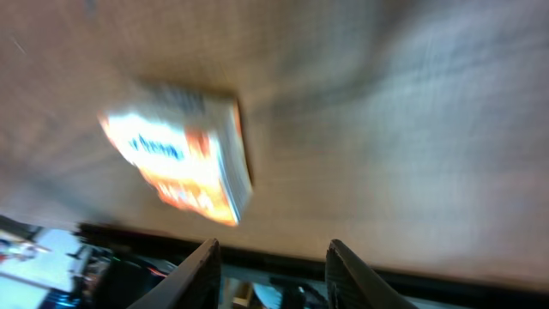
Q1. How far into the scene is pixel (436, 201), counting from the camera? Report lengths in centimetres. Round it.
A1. 13 centimetres

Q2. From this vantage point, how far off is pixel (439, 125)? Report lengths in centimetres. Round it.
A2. 10 centimetres

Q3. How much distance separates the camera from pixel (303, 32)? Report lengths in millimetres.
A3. 86 millimetres

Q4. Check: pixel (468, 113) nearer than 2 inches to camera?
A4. no

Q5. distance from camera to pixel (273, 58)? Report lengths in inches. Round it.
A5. 4 inches

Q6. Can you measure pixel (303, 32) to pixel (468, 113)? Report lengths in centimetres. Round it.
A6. 6 centimetres

